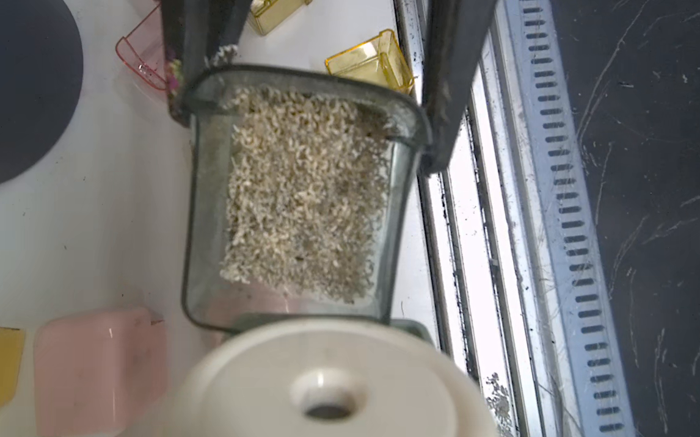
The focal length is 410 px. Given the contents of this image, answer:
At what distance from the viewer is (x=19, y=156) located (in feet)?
0.981

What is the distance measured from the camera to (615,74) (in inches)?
13.95

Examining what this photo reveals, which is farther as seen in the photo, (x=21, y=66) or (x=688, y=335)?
(x=688, y=335)

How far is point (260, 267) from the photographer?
98 mm

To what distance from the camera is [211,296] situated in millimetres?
101

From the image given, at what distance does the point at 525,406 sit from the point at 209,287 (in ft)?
0.986

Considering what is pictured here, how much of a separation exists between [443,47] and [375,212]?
37 mm

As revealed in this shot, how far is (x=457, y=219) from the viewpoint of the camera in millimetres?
336

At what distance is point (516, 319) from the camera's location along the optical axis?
0.328 meters

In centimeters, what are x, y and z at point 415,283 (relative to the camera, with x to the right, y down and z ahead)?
(5.0, 4.8, 32.9)

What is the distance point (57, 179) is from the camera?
0.319 m

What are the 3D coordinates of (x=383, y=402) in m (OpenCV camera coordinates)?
(0.005, 0.029, 0.071)

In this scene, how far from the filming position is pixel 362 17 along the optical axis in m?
0.351

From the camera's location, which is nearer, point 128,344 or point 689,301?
point 128,344

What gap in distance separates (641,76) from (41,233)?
0.508m

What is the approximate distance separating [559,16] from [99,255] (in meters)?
0.426

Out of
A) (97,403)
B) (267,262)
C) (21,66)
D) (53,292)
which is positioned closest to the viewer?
(267,262)

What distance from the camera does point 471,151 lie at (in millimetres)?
344

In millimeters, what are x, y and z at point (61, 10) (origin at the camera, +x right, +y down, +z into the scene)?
(-230, -156, 308)

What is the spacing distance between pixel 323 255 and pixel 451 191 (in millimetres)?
257

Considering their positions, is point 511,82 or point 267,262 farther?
point 511,82

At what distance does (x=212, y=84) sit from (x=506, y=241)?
11.49 inches

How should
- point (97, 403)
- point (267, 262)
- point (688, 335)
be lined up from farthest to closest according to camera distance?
point (688, 335)
point (97, 403)
point (267, 262)
